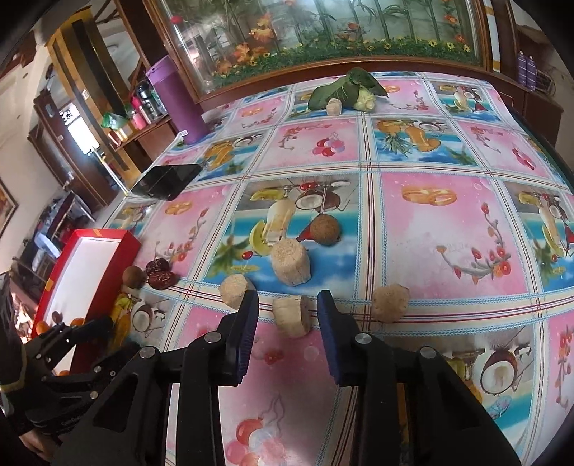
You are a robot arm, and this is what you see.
To stack the brown round fruit @ column 158, row 264 on top of the brown nut-like ball @ column 325, row 230, which way across the picture must the brown round fruit @ column 158, row 264 be moved, left or right? right
Someone meant to say 'the right one' of the brown round fruit @ column 158, row 264 and the brown nut-like ball @ column 325, row 230, as the camera sees them, but said 'the left one' by mistake. Which did they intend, the brown nut-like ball @ column 325, row 230 or the brown round fruit @ column 158, row 264? the brown nut-like ball
